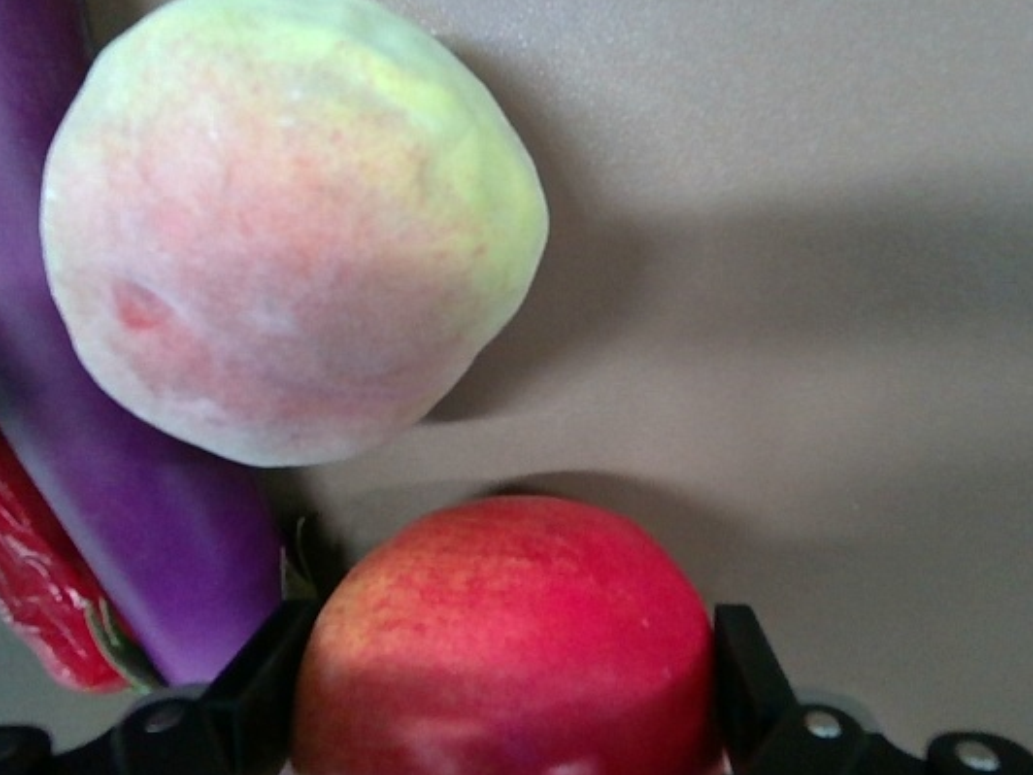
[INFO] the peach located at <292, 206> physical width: 6.8 centimetres
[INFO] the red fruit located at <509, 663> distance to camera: 10.9 centimetres
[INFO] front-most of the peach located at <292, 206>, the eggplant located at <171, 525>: the peach
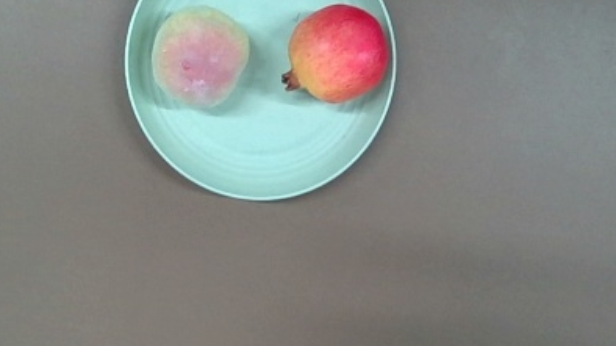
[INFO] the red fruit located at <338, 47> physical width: 7.8 centimetres
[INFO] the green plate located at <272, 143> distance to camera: 53.7 centimetres
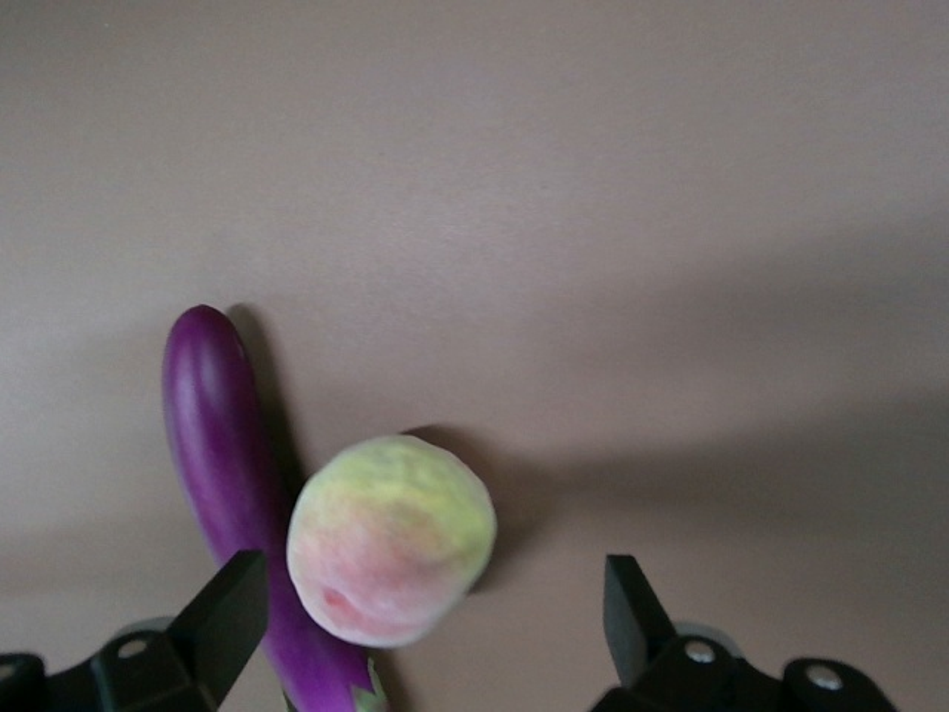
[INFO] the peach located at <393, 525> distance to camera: 19.1 centimetres
